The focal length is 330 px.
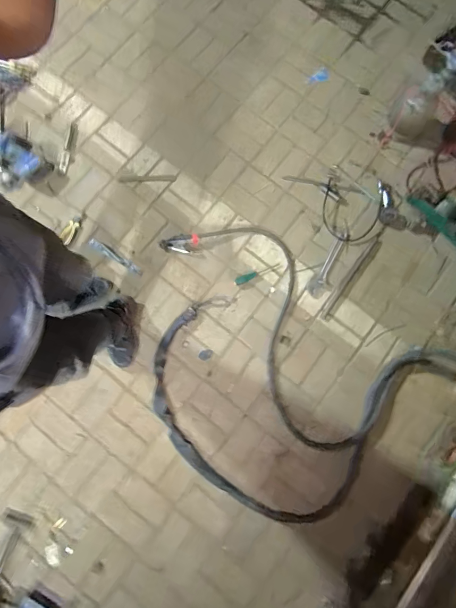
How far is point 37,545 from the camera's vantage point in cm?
117.8

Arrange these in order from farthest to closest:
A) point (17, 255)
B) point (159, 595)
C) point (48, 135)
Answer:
point (48, 135)
point (159, 595)
point (17, 255)

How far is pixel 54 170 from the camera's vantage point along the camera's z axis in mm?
1290

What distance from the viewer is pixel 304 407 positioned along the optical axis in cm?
125.7

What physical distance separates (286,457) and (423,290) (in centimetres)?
79.9

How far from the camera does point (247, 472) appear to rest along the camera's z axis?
3.943 ft

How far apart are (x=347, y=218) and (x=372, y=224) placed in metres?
0.104

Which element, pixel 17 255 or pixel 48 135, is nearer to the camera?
pixel 17 255

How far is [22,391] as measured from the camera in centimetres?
58.4

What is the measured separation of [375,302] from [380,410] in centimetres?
38.9

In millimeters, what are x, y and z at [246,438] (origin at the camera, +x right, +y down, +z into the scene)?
(67, 469, 1231)

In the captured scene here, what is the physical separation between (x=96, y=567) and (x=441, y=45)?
2.332 m

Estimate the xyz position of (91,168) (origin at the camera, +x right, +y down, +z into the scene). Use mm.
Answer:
(-545, -548, 1288)

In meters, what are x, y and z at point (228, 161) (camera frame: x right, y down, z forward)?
(0.004, -0.595, 1.324)

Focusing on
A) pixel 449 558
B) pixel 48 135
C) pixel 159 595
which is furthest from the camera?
pixel 48 135

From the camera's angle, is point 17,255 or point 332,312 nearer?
point 17,255

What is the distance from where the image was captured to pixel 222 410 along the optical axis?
124.8 centimetres

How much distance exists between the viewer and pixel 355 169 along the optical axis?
1.326 metres

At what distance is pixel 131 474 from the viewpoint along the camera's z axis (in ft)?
3.963

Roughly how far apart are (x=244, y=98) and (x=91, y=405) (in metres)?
1.376

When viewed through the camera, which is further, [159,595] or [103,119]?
[103,119]

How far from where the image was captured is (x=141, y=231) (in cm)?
129.1

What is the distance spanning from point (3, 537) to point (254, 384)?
3.198 feet
